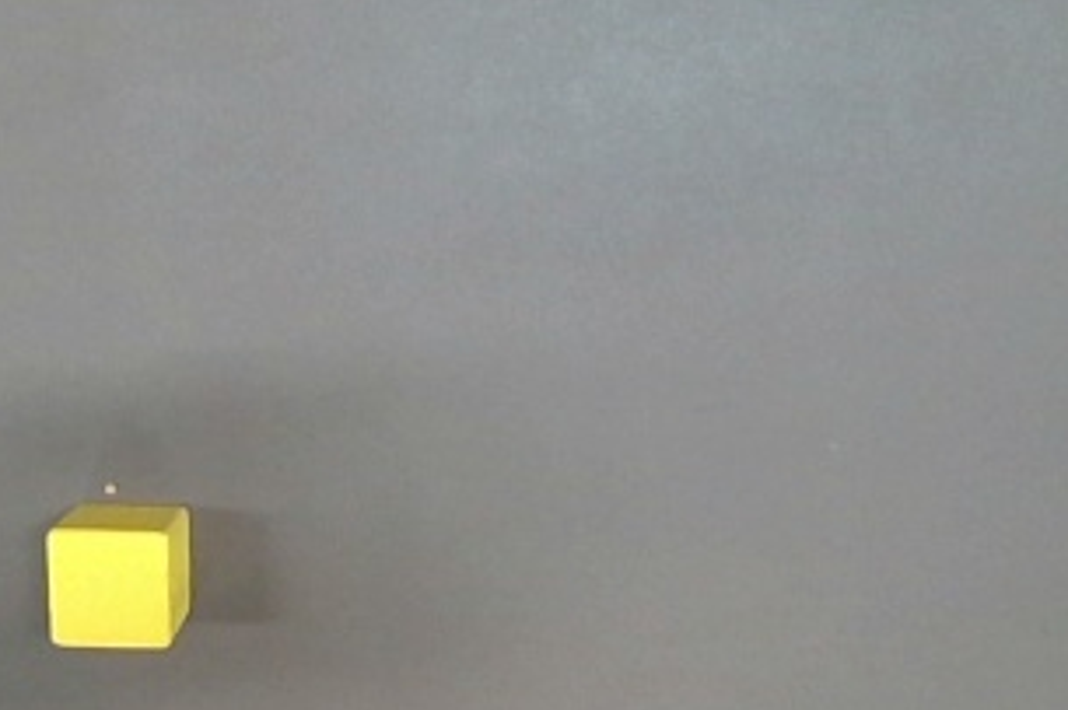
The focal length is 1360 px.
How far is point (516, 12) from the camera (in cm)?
54.3
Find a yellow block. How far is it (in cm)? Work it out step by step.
Position in the image: (113, 554)
Opposite edges: (50, 575), (187, 575)
Span in the image = 187 − 50 = 137 px
Real span ≈ 5.4 cm
Distance from the camera = focal length × real span / span in the image = 1360 × 5.4 / 137 = 53.6 cm
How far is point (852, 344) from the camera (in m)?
0.56
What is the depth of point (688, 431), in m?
0.57
